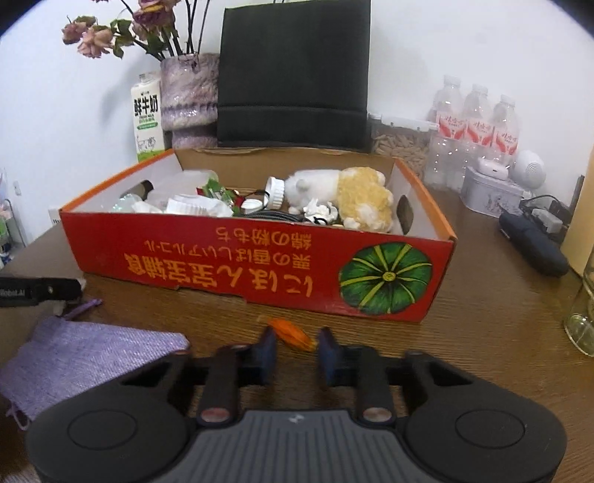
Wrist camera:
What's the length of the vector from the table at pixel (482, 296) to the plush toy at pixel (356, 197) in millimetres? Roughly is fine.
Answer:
155
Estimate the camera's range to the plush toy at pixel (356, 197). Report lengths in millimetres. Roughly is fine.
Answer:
262
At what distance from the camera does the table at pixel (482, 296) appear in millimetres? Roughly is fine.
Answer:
210
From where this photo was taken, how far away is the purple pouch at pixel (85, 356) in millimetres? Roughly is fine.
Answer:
138
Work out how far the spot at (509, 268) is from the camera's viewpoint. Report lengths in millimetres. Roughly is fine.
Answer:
249
